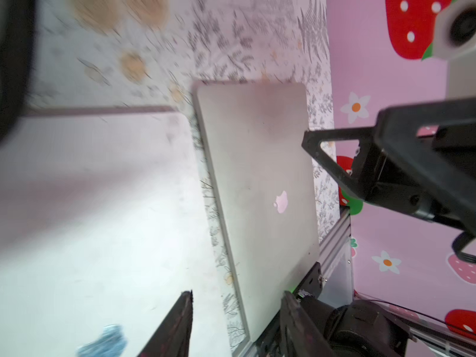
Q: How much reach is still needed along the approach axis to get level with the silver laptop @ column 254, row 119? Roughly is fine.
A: roughly 20cm
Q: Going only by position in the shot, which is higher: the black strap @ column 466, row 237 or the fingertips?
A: the black strap @ column 466, row 237
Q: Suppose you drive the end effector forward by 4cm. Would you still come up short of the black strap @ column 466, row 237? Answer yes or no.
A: no
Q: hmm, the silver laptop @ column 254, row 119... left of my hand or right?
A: right
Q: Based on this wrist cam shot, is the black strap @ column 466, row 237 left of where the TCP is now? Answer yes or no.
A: no
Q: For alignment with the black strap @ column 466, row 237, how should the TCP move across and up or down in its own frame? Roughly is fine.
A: right by 12cm; up by 2cm
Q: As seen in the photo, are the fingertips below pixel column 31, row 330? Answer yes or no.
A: no
